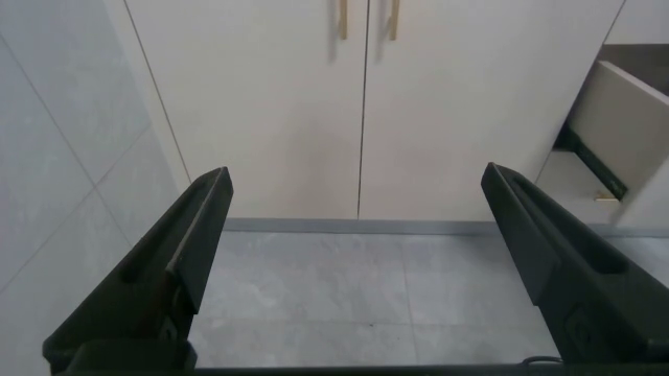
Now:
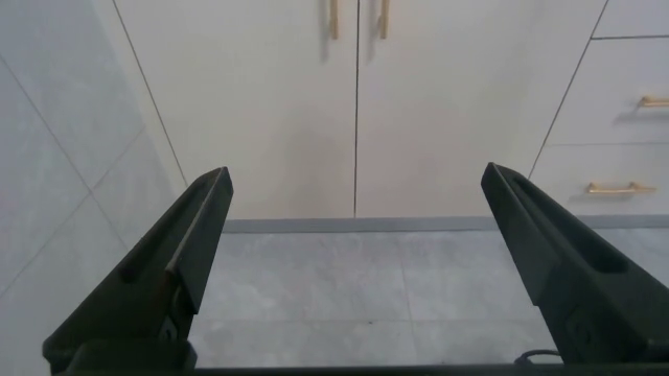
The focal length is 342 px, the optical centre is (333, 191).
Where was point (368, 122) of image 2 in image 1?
[374, 124]
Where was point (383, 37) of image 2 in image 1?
[392, 38]
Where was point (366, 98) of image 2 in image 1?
[373, 99]
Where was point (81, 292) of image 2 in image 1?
[82, 288]
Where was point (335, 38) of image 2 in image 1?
[343, 38]
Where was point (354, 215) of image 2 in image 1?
[358, 216]
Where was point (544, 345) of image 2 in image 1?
[545, 352]
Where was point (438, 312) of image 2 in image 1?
[440, 317]
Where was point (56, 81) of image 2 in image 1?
[63, 76]
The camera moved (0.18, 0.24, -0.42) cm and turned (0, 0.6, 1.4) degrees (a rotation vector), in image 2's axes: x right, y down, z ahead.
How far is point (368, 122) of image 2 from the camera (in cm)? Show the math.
In image 1: (374, 124)
Lens distortion: small
With the camera's turn undone = (374, 124) rotated by (0, -0.6, -1.4) degrees = (369, 123)
Disparity in x = 369 - 368 = 1 px, too small to triangulate
Depth ≈ 72.3 cm
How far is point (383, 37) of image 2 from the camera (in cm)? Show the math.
In image 1: (392, 38)
Lens distortion: small
With the camera's turn undone = (392, 38) rotated by (0, -0.6, -1.4) degrees = (385, 37)
Disparity in x = 385 - 383 = 2 px, too small to triangulate
Depth ≈ 59.1 cm
